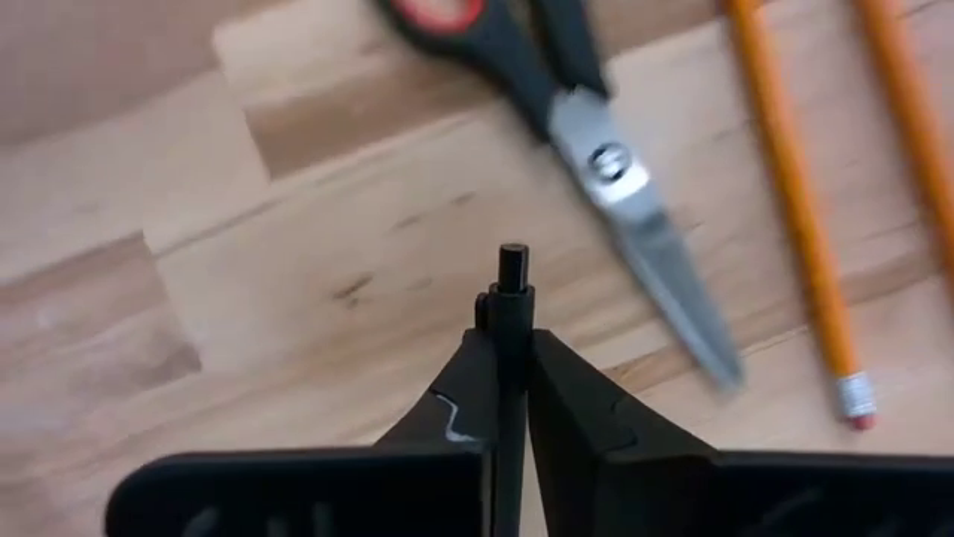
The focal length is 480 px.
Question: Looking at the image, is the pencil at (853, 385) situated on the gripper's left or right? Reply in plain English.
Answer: Right, judging by the image.

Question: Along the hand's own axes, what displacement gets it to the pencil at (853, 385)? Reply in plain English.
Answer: The gripper should go 10.6 cm right, 2.8 cm down and 3.1 cm forward.

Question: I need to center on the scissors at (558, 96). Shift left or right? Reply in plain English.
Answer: It's right for the scissors at (558, 96).

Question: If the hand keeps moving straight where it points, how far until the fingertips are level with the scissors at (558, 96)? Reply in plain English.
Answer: 4.5 cm in the pointing direction.

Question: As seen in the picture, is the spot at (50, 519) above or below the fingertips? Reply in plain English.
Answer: In the picture, the spot at (50, 519) is below the fingertips.

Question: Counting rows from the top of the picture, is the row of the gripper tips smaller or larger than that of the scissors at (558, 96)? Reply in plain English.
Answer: The row number is larger for the gripper tips.

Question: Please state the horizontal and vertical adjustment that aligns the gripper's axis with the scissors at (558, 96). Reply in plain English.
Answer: It's 1.1 cm right and 5.6 cm up.

